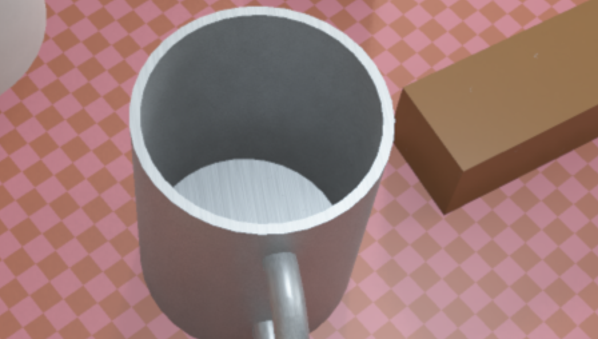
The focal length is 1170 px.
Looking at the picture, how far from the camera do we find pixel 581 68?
42.4 cm

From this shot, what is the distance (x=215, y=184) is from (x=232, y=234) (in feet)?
0.349

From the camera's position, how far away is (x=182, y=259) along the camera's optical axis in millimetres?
348

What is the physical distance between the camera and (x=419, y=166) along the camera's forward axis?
43.0cm

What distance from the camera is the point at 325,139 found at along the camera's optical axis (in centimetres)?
39.7

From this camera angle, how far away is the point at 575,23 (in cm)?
43.4

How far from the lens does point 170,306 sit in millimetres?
389

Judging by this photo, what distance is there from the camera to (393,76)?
1.499ft

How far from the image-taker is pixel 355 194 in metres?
0.325

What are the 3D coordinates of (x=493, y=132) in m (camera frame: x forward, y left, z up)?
(0.408, -0.067, 0.013)

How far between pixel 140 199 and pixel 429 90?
0.394 ft

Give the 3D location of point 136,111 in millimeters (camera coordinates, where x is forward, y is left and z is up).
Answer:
(331, 46, 17)
